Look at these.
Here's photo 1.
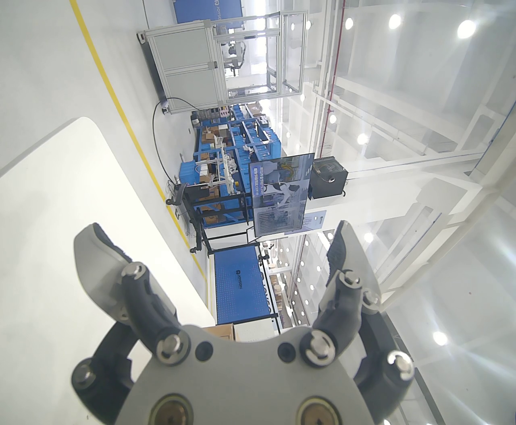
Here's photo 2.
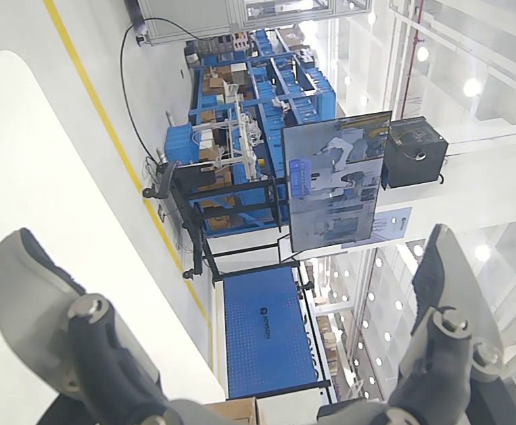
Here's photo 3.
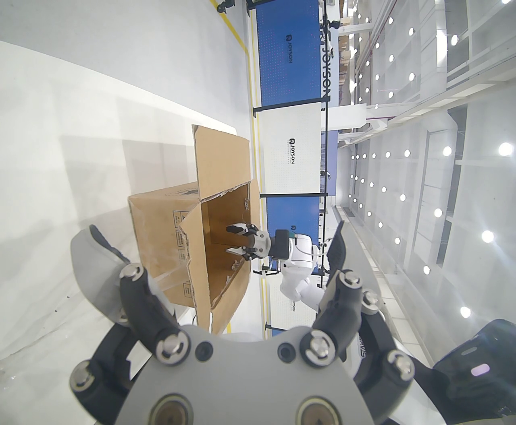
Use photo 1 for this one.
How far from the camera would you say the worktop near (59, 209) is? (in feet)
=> 0.7 feet.
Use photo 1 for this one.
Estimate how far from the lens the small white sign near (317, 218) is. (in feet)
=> 13.0 feet.
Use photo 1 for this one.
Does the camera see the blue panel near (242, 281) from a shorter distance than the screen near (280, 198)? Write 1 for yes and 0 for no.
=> 0
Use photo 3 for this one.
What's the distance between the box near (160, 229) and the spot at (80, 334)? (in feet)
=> 0.7 feet.
